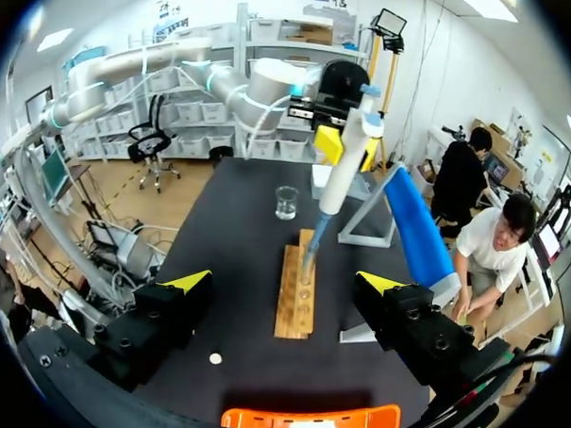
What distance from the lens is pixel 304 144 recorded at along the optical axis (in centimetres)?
202.7

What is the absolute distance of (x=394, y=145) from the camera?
2.302 metres

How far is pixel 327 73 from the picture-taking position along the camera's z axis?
0.652ft

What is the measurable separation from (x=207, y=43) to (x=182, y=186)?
1.707 meters

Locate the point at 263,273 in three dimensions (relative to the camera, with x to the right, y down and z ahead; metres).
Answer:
(-0.053, 0.147, 0.471)

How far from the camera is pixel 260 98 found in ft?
1.154

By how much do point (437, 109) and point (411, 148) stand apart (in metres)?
0.721

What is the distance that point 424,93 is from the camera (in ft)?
5.673

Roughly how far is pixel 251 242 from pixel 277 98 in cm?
37.0

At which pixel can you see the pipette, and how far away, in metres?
(343, 172), 0.189 metres

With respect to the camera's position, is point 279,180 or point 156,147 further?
point 156,147

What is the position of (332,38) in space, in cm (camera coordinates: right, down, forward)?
(51.9, -189.8, 148.3)

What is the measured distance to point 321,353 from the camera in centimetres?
33.3

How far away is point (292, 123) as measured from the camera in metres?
1.786

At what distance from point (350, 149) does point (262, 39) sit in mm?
1847

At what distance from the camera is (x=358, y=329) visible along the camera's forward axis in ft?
1.027

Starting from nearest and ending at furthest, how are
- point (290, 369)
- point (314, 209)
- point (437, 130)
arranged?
1. point (290, 369)
2. point (314, 209)
3. point (437, 130)

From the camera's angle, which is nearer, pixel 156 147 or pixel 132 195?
pixel 156 147

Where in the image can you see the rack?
(296,291)
